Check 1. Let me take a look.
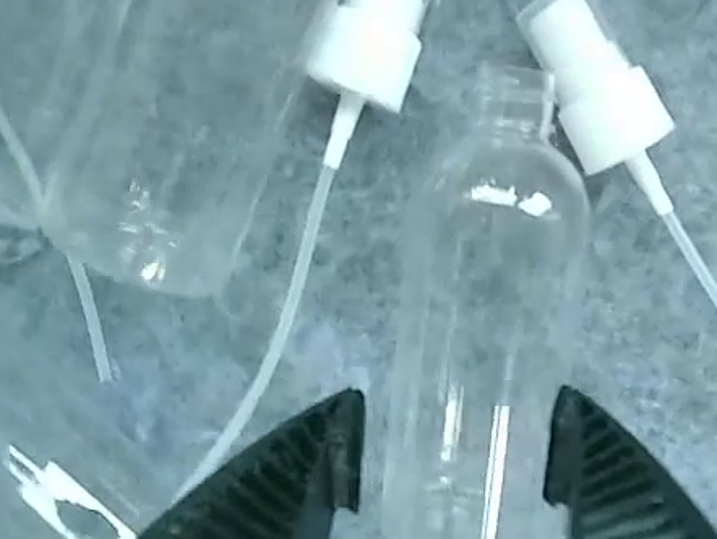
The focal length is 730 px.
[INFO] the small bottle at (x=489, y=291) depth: 19 cm
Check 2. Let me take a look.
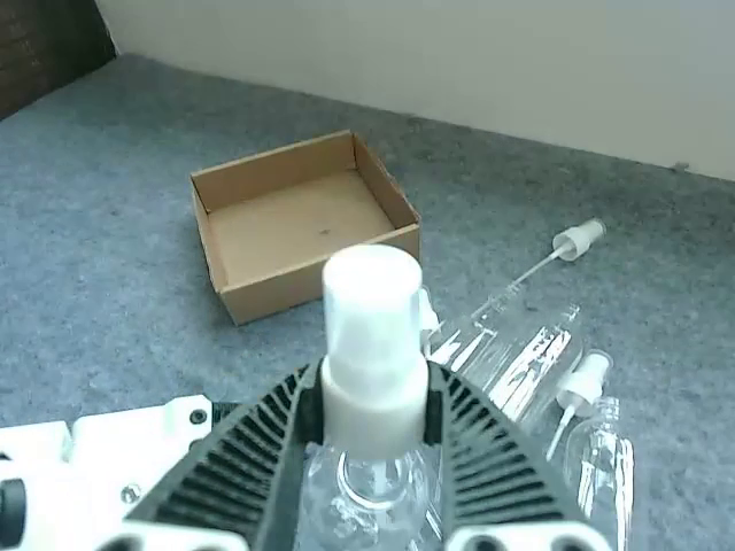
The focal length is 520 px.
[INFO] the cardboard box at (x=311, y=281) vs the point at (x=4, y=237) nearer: the cardboard box at (x=311, y=281)
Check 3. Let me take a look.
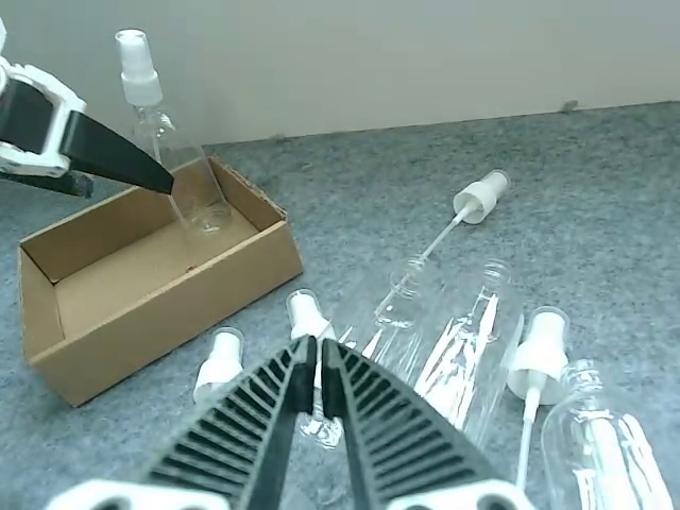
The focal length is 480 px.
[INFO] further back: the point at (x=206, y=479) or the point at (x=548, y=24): the point at (x=548, y=24)
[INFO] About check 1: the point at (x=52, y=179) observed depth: 19 cm
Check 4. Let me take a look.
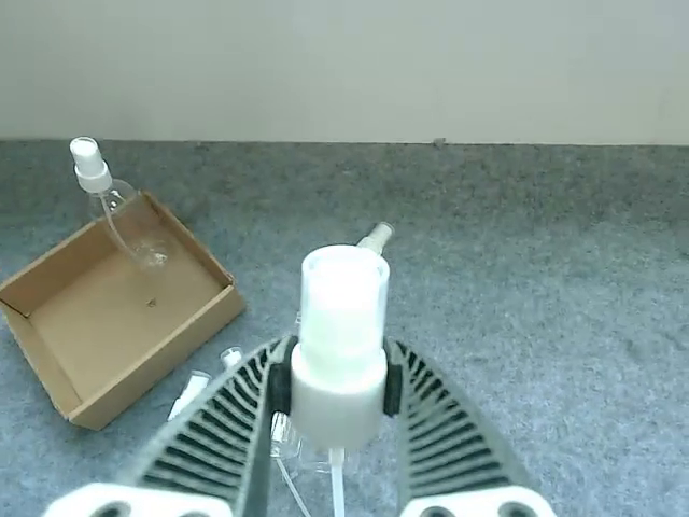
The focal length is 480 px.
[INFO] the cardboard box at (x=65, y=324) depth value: 44 cm
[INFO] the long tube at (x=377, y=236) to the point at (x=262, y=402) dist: 34 cm
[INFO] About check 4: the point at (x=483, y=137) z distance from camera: 50 cm
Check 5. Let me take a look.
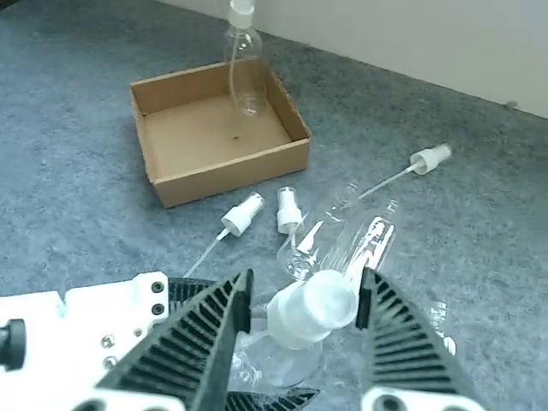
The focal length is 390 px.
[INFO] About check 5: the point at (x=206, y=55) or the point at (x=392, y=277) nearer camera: the point at (x=392, y=277)
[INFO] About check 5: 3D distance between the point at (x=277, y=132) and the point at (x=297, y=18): 18 cm
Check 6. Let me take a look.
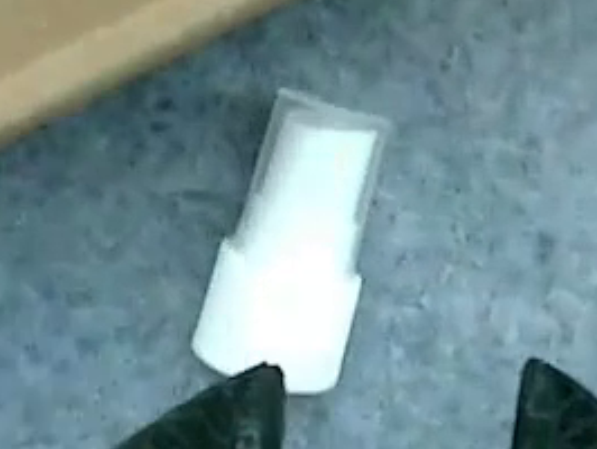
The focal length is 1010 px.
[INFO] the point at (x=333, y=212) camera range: 15 cm
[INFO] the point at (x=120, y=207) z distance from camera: 17 cm
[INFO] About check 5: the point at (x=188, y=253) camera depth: 35 cm
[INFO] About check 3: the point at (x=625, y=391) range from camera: 20 cm
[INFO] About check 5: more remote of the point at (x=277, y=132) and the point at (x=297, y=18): the point at (x=297, y=18)
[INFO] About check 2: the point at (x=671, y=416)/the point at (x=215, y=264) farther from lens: the point at (x=215, y=264)
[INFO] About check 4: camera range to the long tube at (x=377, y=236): 44 cm
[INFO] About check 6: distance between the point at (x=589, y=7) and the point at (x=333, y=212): 5 cm
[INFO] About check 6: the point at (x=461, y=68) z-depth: 16 cm
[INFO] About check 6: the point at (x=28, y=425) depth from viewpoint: 18 cm
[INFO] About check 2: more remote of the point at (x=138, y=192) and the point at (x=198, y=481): the point at (x=138, y=192)
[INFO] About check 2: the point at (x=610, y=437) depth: 31 cm
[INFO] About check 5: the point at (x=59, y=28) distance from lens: 55 cm
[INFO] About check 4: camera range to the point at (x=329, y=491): 35 cm
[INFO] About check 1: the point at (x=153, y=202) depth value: 19 cm
